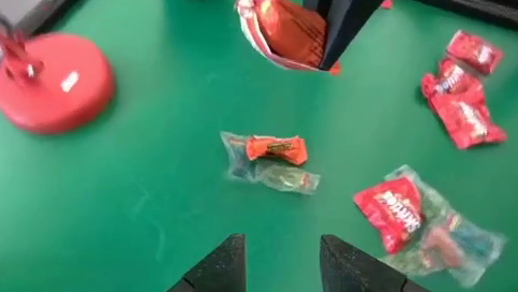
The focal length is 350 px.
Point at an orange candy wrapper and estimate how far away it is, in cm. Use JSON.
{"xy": [284, 28], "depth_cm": 17.5}
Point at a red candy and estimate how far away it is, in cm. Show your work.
Location: (389, 202)
Endpoints: (378, 184), (411, 235)
Size in the image = √((411 − 378)² + (235 − 184)²) = 61 px
Actual size ≈ 7.0 cm
Depth = focal length × actual size ÷ size in the image = 350 × 7.0 ÷ 61 = 40.2 cm
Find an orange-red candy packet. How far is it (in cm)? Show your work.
Location: (265, 146)
Endpoints: (246, 150), (306, 150)
Size in the image = 306 − 246 = 60 px
Actual size ≈ 7.7 cm
Depth = focal length × actual size ÷ size in the image = 350 × 7.7 ÷ 60 = 44.9 cm
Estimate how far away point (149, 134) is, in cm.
44.3
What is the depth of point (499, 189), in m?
0.43
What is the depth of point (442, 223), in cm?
39.8
